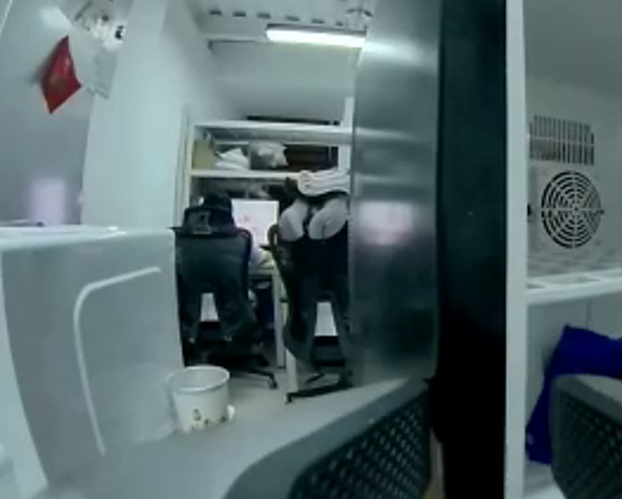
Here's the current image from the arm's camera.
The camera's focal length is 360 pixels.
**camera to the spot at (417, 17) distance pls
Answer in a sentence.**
From the lens, the spot at (417, 17) is about 0.4 feet away.

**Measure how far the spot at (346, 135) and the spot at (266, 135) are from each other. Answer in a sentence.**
A straight line from the spot at (346, 135) to the spot at (266, 135) would be 2.6 feet long.

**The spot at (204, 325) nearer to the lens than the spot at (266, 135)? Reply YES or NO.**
YES

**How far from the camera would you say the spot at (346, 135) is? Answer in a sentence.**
The spot at (346, 135) appears at a camera distance of 10.8 feet.

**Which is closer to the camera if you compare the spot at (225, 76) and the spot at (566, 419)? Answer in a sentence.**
The nearer to the camera, of the spot at (225, 76) and the spot at (566, 419), is the spot at (566, 419).

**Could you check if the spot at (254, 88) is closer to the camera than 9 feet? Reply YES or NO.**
NO

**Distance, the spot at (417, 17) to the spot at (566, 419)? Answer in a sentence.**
The spot at (566, 419) lies at a distance from the spot at (417, 17) of about 0.5 feet.

